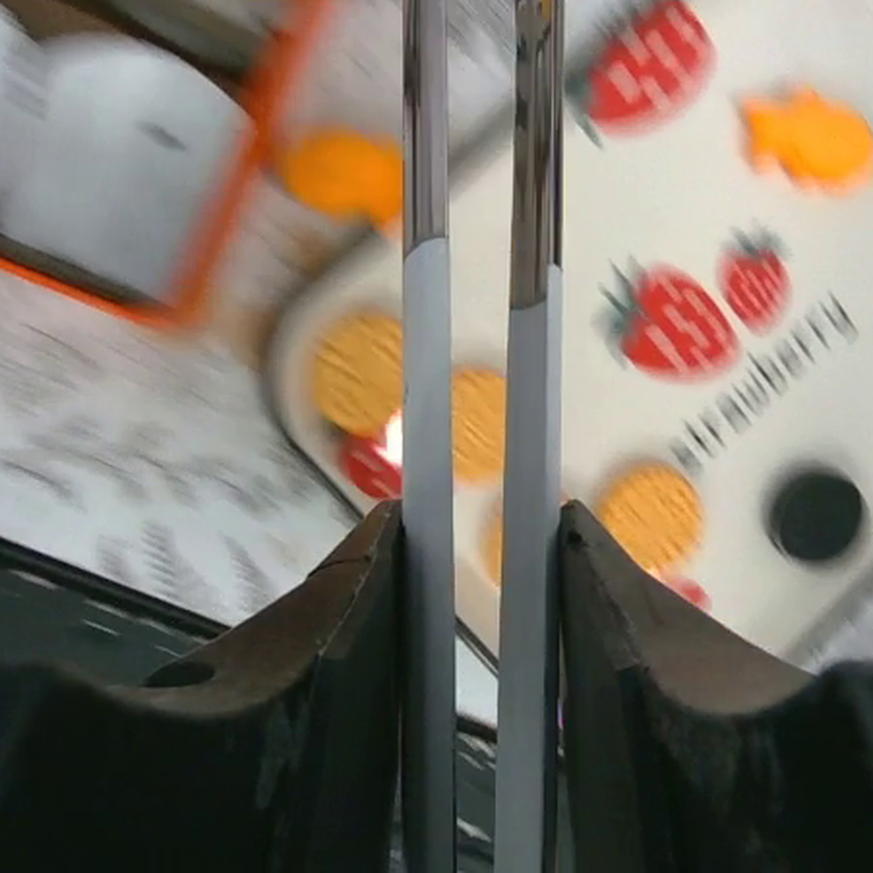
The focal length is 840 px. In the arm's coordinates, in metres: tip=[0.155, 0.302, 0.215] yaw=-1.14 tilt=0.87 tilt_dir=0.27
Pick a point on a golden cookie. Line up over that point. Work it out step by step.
Golden cookie: at (351, 370)
Spot straight below the gripper: (483, 520)
Offset right in the image ~ -0.020 m
Offset up in the image ~ 0.033 m
Image right, in the arm's axes = (cos(yaw), sin(yaw)) = (cos(-1.14), sin(-1.14)) = (0.418, -0.909)
Image up, in the arm's axes = (-sin(yaw), cos(yaw)) = (0.909, 0.418)
Move = offset right * image right + offset up * image up = -0.020 * (0.418, -0.909) + 0.033 * (0.909, 0.418) = (0.022, 0.032) m
Goal = tip + move = (0.155, 0.302) + (0.022, 0.032) = (0.177, 0.334) m
Length of the move = sqrt(0.022**2 + 0.032**2) = 0.039 m
Already lined up (within 0.02 m)? 0.039 >= 0.02, so no
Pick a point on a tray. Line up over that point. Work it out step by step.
Tray: at (841, 312)
Spot straight below the gripper: (483, 520)
Offset right in the image ~ 0.205 m
Offset up in the image ~ 0.061 m
Image right, in the arm's axes = (cos(yaw), sin(yaw)) = (cos(-1.14), sin(-1.14)) = (0.418, -0.909)
Image up, in the arm's axes = (-sin(yaw), cos(yaw)) = (0.909, 0.418)
Move = offset right * image right + offset up * image up = 0.205 * (0.418, -0.909) + 0.061 * (0.909, 0.418) = (0.141, -0.161) m
Goal = tip + move = (0.155, 0.302) + (0.141, -0.161) = (0.296, 0.141) m
Length of the move = sqrt(0.141**2 + (-0.161)**2) = 0.214 m
Already lined up (within 0.02 m)? 0.214 >= 0.02, so no
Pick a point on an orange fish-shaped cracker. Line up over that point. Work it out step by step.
Orange fish-shaped cracker: at (813, 138)
Spot straight below the gripper: (483, 520)
Offset right in the image ~ 0.181 m
Offset up in the image ~ 0.135 m
Image right, in the arm's axes = (cos(yaw), sin(yaw)) = (cos(-1.14), sin(-1.14)) = (0.418, -0.909)
Image up, in the arm's axes = (-sin(yaw), cos(yaw)) = (0.909, 0.418)
Move = offset right * image right + offset up * image up = 0.181 * (0.418, -0.909) + 0.135 * (0.909, 0.418) = (0.198, -0.108) m
Goal = tip + move = (0.155, 0.302) + (0.198, -0.108) = (0.353, 0.194) m
Length of the move = sqrt(0.198**2 + (-0.108)**2) = 0.226 m
Already lined up (within 0.02 m)? 0.226 >= 0.02, so no
